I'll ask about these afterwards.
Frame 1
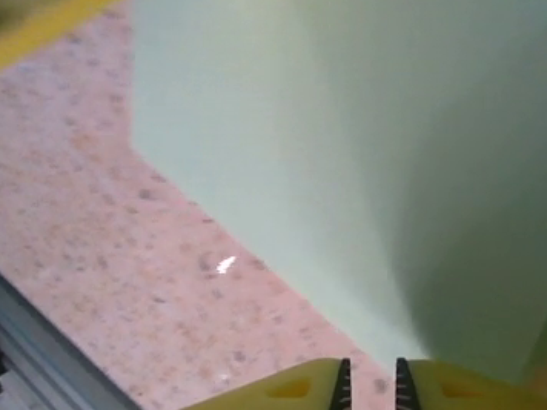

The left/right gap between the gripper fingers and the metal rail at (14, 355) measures 7.5 inches to the left.
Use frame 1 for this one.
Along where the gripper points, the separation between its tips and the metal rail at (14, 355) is 6.8 inches.
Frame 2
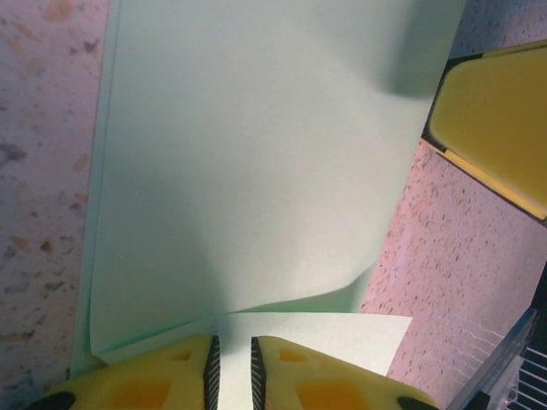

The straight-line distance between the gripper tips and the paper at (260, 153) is 1.9 inches.
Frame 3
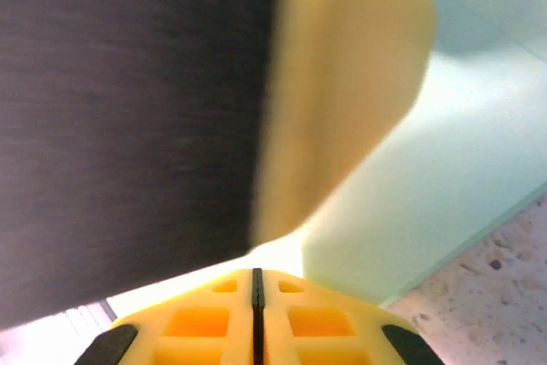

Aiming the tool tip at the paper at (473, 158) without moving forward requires 1.7 inches to the right and 1.6 inches up.
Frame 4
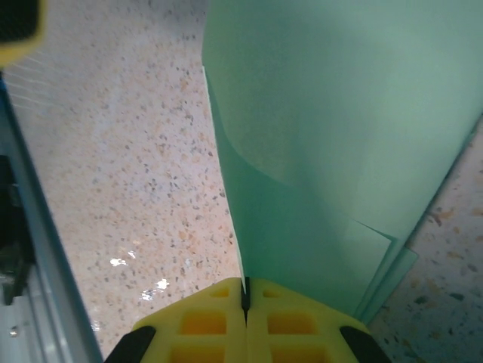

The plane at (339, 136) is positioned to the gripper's right.
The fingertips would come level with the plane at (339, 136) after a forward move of 1.0 inches.
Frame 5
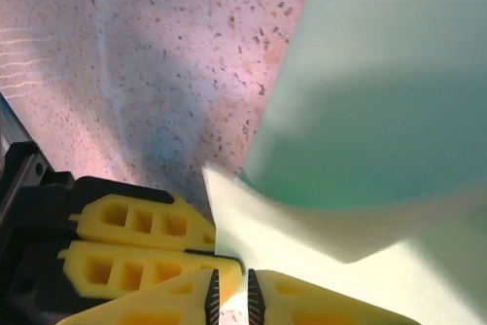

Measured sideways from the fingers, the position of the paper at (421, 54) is 1.6 inches to the right.
